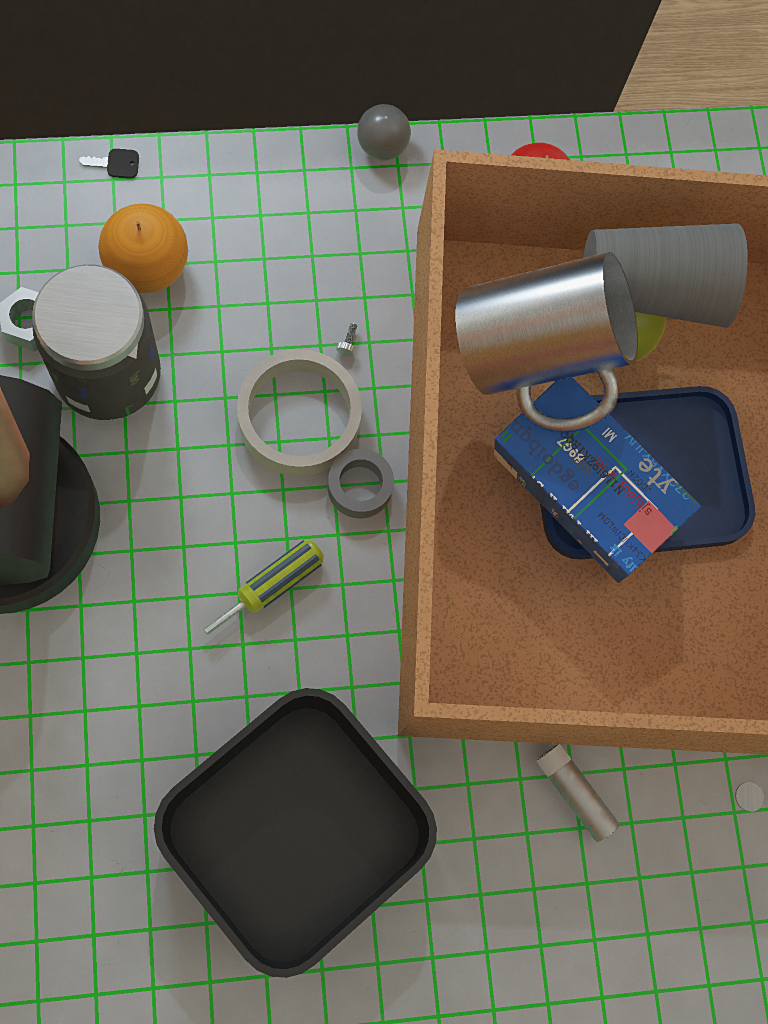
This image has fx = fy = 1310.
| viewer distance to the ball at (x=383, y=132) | 101.7 cm |
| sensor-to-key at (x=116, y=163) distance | 103.3 cm |
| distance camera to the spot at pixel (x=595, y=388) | 101.2 cm |
